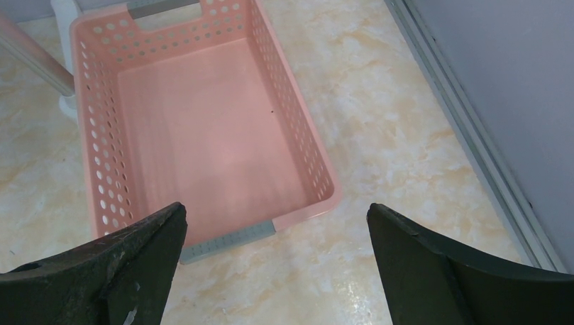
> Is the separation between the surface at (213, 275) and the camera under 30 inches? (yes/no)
Yes.
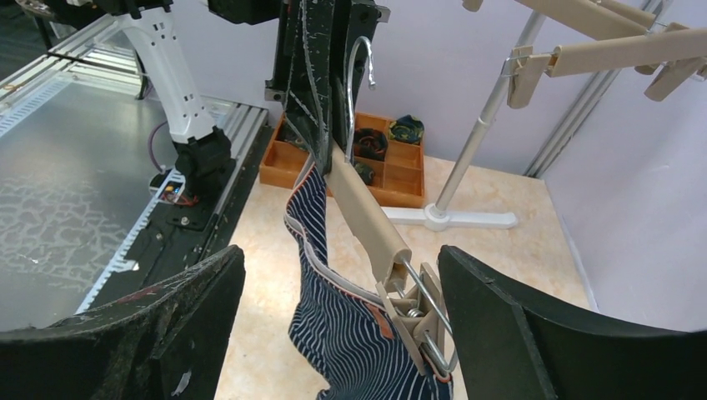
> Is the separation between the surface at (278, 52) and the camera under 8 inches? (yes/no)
No.
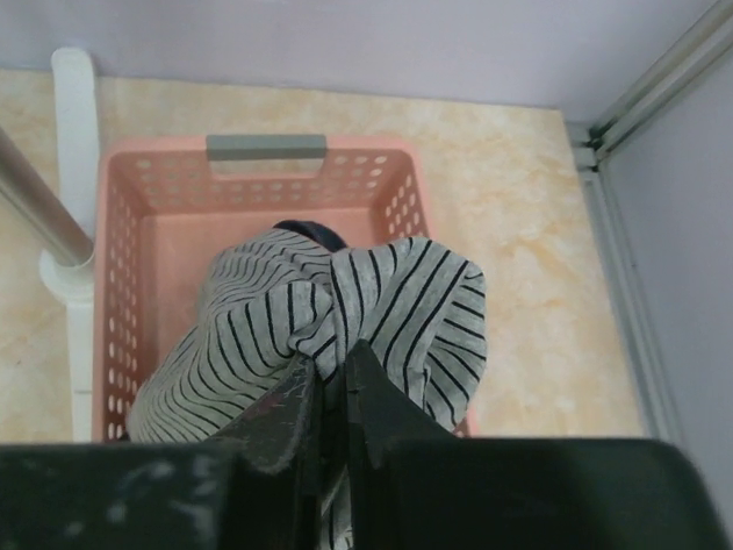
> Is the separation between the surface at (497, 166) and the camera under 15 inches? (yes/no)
No.
